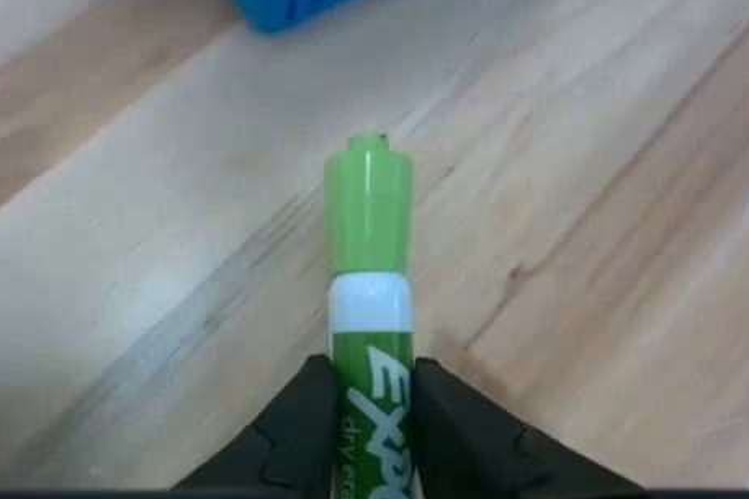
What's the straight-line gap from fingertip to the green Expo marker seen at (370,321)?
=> Distance is 18 mm.
